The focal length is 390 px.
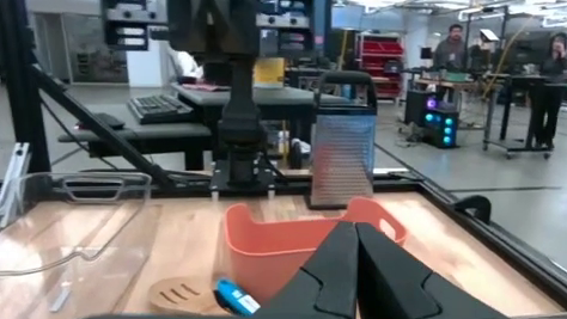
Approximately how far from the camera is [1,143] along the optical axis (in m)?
3.95

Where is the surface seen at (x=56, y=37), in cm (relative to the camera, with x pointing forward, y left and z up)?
(484.8, 263.2, 142.1)

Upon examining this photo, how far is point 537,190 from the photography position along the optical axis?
330.3cm

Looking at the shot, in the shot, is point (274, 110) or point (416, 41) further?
point (416, 41)

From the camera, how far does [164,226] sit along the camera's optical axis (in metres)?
0.63

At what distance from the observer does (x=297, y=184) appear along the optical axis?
2.609 ft

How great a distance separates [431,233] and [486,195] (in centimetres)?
298.9

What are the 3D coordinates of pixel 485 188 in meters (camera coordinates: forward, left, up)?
(3.307, -1.789, -0.255)

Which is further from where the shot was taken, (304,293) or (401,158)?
(401,158)

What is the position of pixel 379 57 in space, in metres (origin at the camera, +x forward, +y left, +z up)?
(5.227, -1.310, 1.373)

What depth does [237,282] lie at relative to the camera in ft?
1.33

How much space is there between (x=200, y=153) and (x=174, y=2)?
0.77 meters

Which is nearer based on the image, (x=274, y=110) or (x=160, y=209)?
(x=160, y=209)

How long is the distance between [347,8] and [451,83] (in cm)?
168.7

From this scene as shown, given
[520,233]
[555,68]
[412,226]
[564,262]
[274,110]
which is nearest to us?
[412,226]

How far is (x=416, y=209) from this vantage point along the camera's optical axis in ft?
2.31

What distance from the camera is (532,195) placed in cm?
320.3

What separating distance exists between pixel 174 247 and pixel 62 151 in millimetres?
424

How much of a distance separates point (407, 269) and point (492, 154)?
4988 mm

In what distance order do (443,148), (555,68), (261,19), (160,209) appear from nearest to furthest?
(261,19) < (160,209) < (555,68) < (443,148)

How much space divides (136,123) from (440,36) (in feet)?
16.64

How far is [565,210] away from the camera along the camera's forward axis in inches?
112.42

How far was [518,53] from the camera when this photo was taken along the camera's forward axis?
159.68 inches
